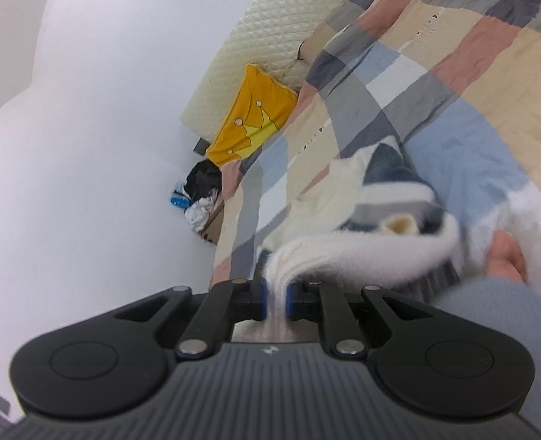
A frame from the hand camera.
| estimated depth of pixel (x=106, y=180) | 1.58 m |
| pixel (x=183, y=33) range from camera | 1.20 m |
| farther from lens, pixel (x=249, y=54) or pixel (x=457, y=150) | pixel (x=249, y=54) |
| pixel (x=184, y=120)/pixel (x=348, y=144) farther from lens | pixel (x=184, y=120) |
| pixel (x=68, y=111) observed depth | 1.42 m |
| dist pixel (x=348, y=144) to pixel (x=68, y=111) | 1.93 m |
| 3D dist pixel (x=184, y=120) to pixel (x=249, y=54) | 0.62 m |
